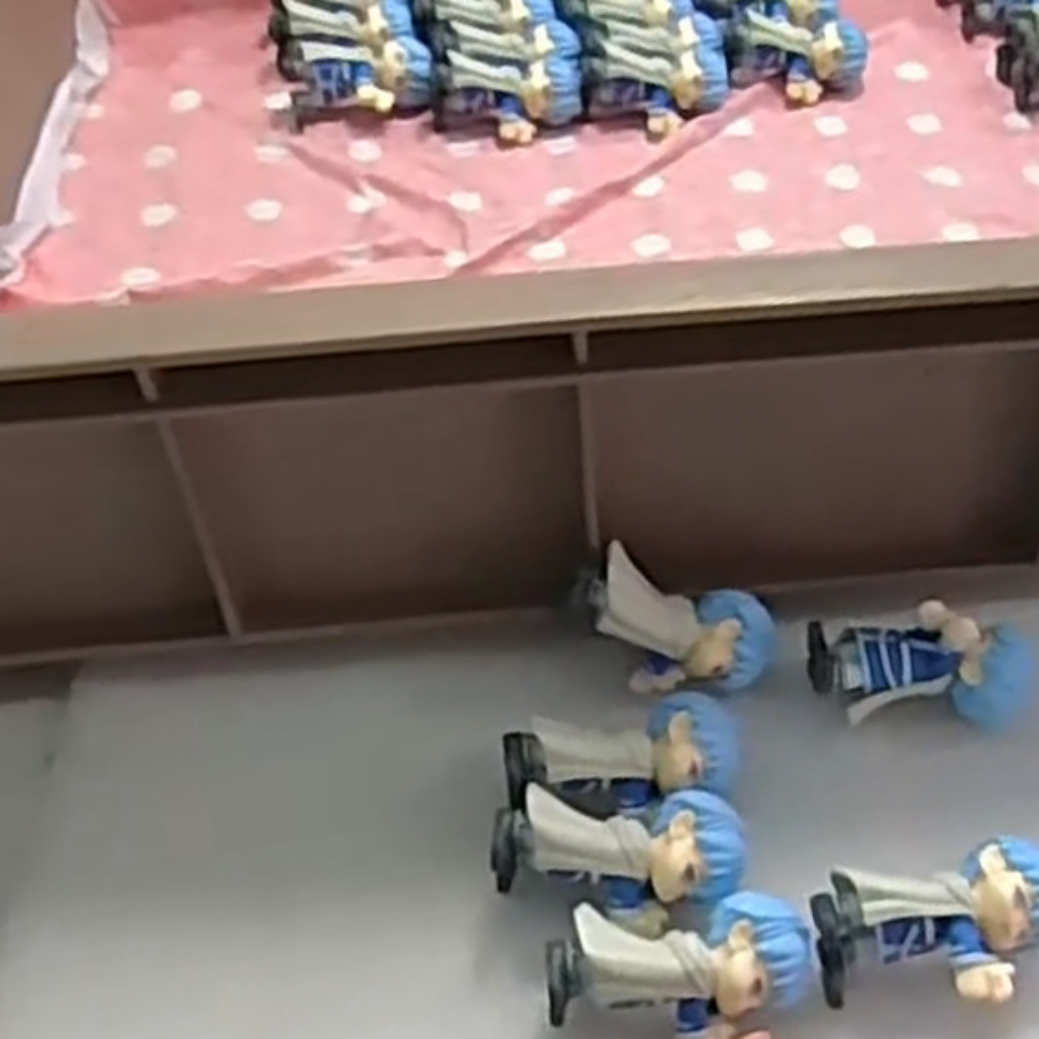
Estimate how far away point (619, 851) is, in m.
0.329
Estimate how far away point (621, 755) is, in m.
0.346
